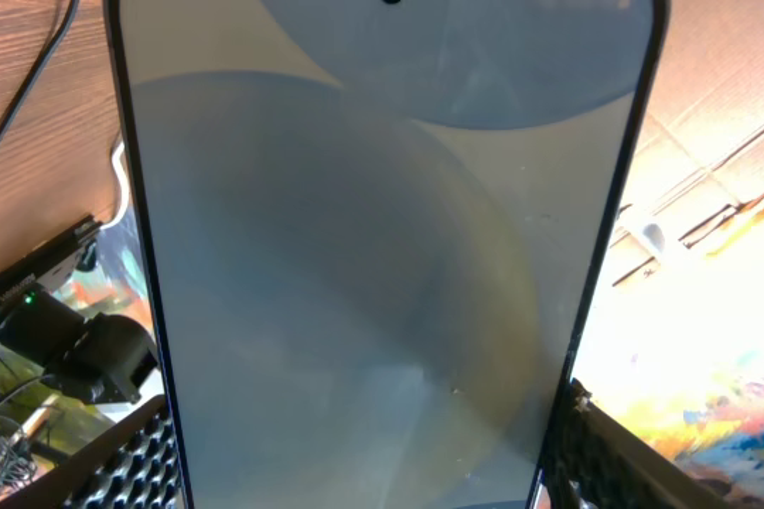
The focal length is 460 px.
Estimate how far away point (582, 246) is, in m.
0.073
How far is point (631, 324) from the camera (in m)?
1.008
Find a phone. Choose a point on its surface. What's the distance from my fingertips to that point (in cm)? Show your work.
Where the fingertips would meet: at (340, 418), depth ≈ 9.5 cm
Phone: at (379, 142), depth ≈ 6.8 cm
Ahead = object depth − fingertip depth = 6.8 − 9.5 = -2.7 cm
Right of the fingertips ≈ 0.6 cm
Down from the fingertips ≈ -5.1 cm
Straight-line distance = √(ahead² + right² + down²) = √((-2.7)² + 0.6² + (-5.1)²) = 5.8 cm
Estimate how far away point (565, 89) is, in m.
0.064
